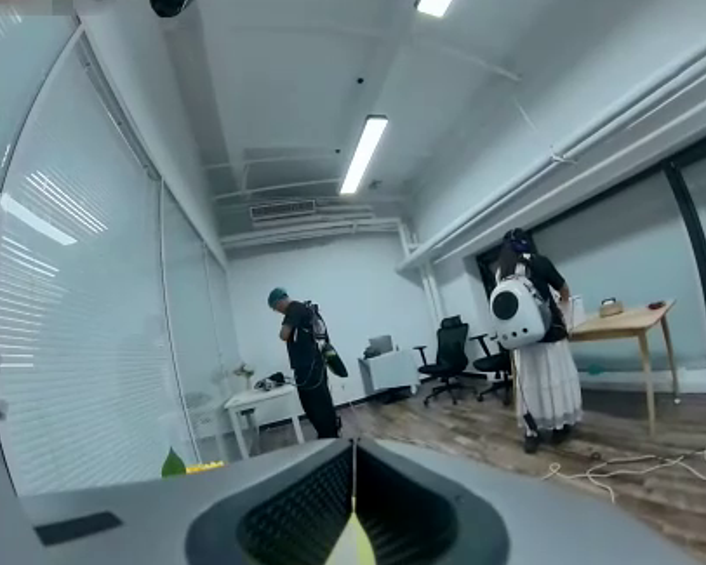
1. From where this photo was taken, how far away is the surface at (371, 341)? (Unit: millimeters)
3419 millimeters.
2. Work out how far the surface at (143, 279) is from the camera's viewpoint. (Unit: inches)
42.4 inches.
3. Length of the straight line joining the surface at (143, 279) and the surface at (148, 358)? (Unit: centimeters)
38.9 centimeters.
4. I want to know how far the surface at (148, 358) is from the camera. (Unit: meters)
0.955 meters.
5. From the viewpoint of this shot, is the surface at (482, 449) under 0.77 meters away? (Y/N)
N.
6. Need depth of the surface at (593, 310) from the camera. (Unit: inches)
76.8 inches.
